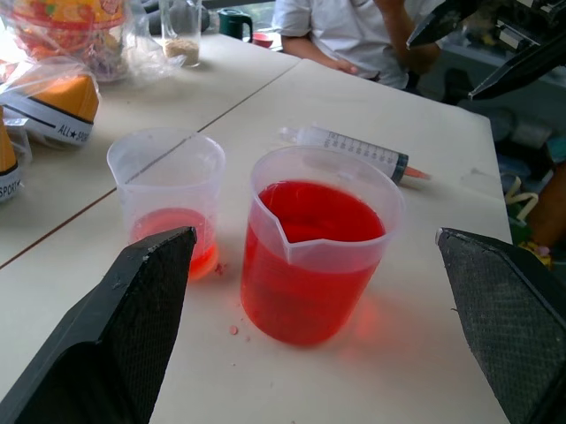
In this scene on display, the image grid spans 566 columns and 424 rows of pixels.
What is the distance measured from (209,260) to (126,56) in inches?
14.69

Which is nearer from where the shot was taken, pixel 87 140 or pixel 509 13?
pixel 509 13

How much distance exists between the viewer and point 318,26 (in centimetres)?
102.1

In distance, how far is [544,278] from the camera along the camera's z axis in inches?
2.61

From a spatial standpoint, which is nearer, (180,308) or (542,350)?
(542,350)

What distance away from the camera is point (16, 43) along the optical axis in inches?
16.99

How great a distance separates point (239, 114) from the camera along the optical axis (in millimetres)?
489

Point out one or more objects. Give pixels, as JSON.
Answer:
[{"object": "small cup", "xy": [167, 197]}]

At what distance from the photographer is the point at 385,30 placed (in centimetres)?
98.7

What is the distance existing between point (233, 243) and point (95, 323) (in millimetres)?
242

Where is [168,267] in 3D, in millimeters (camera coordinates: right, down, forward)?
(-26, 13, 81)

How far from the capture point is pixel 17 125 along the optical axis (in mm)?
289

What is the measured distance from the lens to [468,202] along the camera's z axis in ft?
1.37

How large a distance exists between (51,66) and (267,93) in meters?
0.31

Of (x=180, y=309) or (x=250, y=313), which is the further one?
(x=250, y=313)

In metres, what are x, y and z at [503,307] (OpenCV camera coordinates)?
(0.045, 0.019, 0.071)

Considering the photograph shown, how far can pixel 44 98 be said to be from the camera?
31.3 cm

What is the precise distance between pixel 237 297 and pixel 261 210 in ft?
0.34
